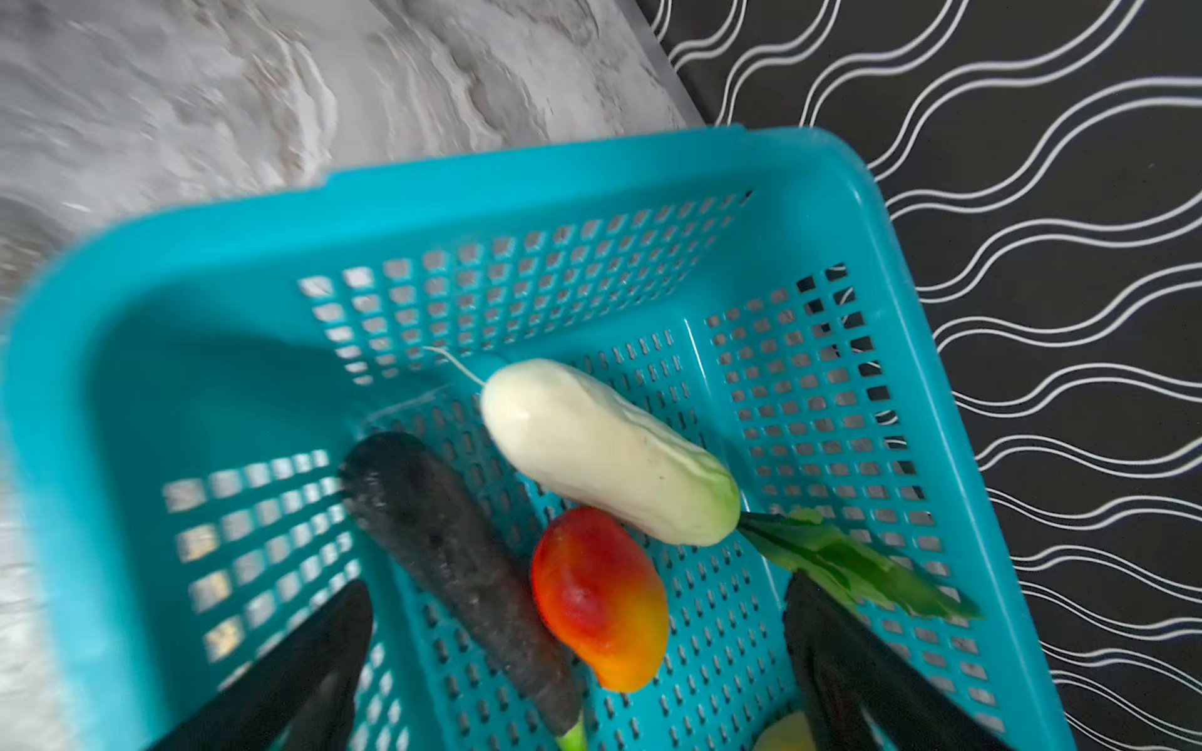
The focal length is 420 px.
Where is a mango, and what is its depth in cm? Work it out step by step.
Location: (601, 598)
Edges: (544, 531), (660, 663)
Apparent size = sqrt((660 - 544)**2 + (663 - 531)**2) = 176 px
Actual size ~ 7.1 cm
Depth = focal length * actual size / apparent size = 420 * 7.1 / 176 = 16.9 cm
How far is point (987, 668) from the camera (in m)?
0.185
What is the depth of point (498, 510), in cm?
20.1
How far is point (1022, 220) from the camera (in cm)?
22.0
